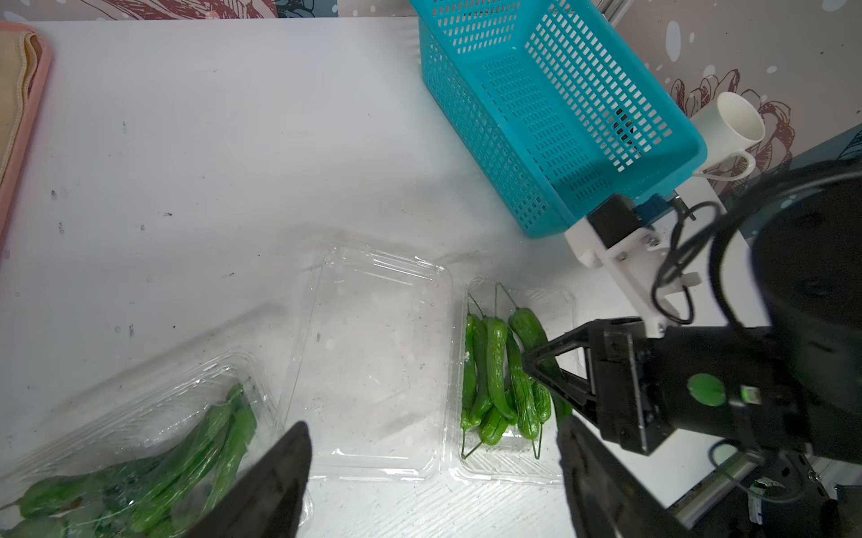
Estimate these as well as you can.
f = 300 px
closer: the container seen at (x=369, y=368) or the blue basket: the container
the container seen at (x=369, y=368) width: 157 mm
the blue basket seen at (x=573, y=129) to the container seen at (x=369, y=368) dist: 447 mm
